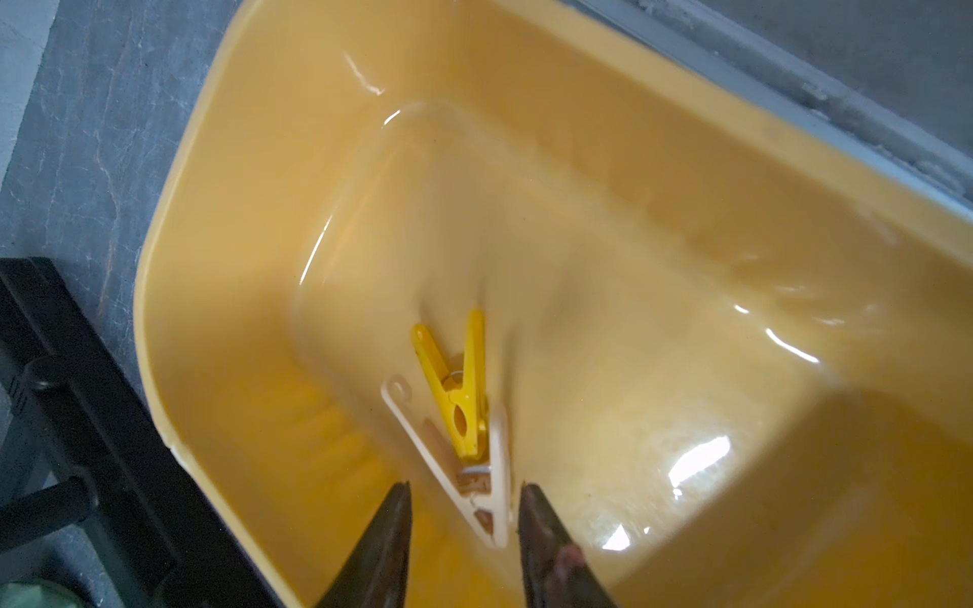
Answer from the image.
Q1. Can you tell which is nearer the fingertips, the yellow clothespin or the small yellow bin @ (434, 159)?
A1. I'd say the yellow clothespin.

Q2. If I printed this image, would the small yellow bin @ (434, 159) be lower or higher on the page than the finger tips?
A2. The small yellow bin @ (434, 159) is higher in the image.

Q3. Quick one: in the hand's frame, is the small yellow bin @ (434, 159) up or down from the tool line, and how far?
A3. Go 7.4 cm up.

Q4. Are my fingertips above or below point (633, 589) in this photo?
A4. The fingertips appear above point (633, 589) in the photo.

